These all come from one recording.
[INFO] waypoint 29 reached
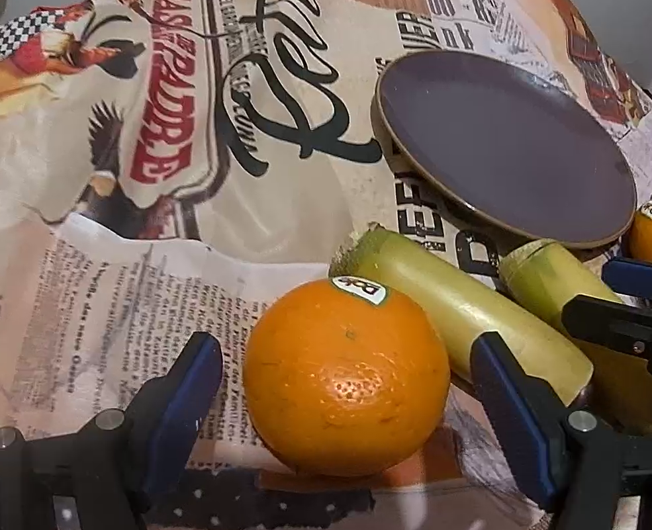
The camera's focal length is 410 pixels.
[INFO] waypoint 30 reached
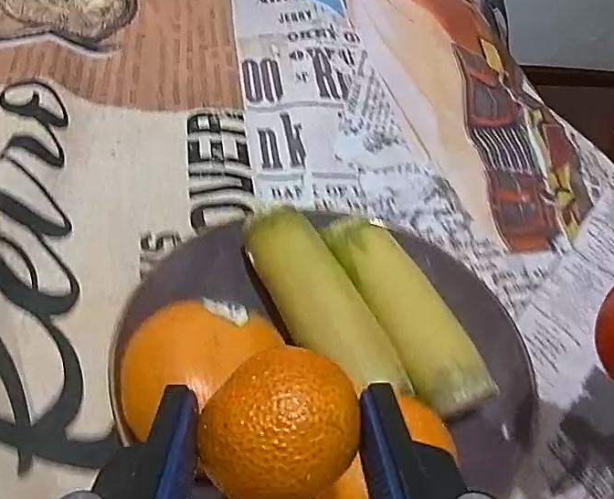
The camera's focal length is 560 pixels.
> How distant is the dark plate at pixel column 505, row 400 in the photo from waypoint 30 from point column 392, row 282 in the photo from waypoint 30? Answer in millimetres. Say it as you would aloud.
seventy-nine millimetres
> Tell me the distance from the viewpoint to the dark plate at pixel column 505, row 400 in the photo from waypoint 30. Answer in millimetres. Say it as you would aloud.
two hundred forty-eight millimetres
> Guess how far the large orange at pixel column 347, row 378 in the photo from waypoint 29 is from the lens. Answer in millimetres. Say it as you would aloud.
one hundred one millimetres
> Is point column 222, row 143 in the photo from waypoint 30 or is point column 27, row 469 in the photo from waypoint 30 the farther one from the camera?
point column 222, row 143 in the photo from waypoint 30
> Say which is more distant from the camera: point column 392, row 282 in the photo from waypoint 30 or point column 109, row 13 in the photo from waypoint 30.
point column 109, row 13 in the photo from waypoint 30
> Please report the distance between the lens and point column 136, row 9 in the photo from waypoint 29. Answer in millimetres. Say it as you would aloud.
two hundred fifty-eight millimetres
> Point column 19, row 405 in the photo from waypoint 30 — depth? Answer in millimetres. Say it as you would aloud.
two hundred fifteen millimetres
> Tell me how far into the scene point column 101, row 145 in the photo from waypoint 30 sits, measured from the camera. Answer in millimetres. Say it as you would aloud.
three hundred fifty-one millimetres
